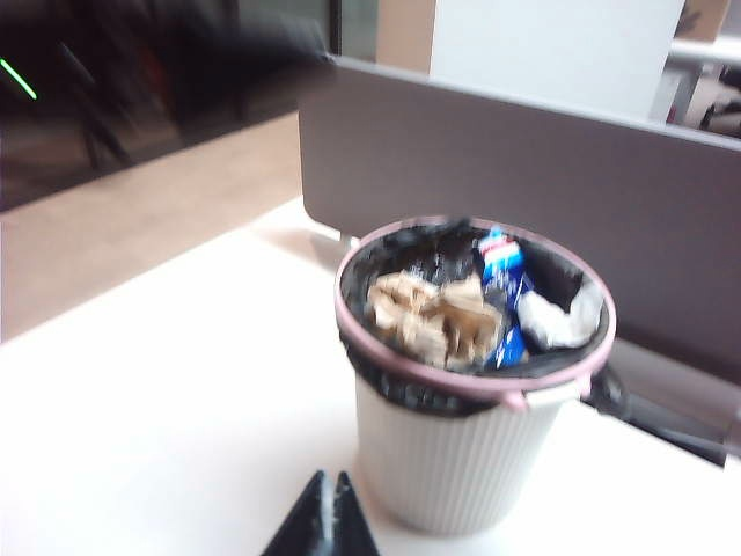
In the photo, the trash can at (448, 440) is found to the right of the gripper.
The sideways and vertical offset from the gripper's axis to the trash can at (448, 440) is 2 inches right and 10 inches down.
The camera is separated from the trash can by 17 inches.
